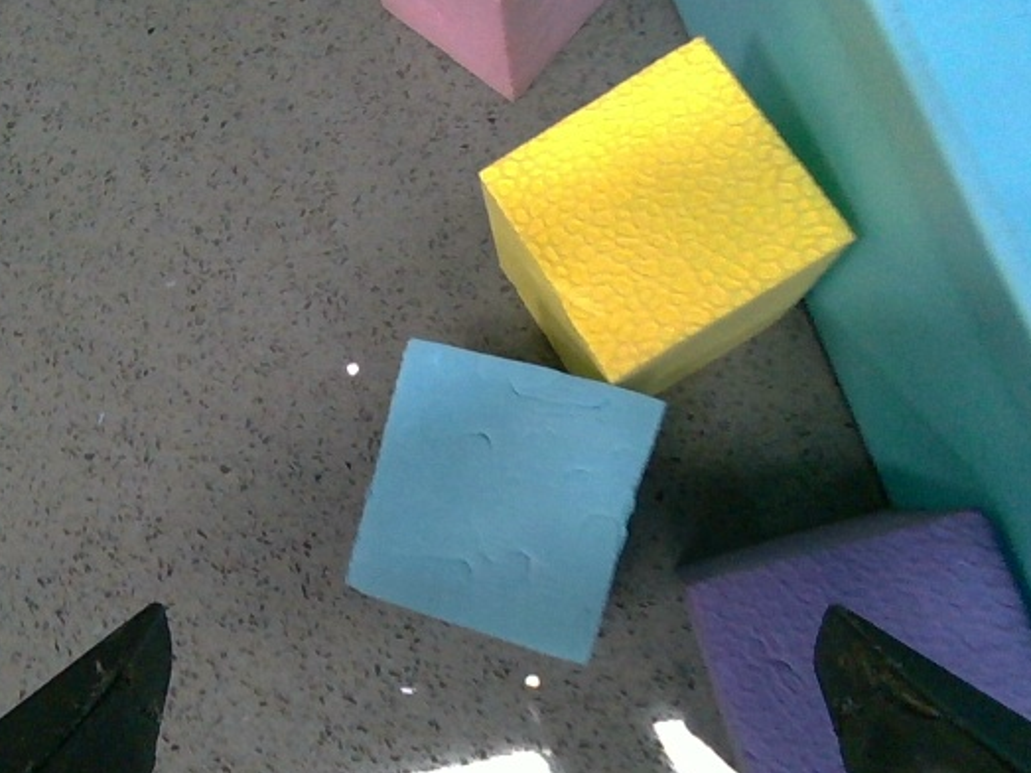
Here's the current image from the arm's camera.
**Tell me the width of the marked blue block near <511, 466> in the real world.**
5.7 centimeters

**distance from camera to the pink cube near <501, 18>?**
20.4 centimeters

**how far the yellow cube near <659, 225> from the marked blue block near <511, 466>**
6.0 centimeters

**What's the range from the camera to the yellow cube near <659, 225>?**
16.7 centimeters

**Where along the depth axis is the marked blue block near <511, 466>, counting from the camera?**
17.4 centimeters

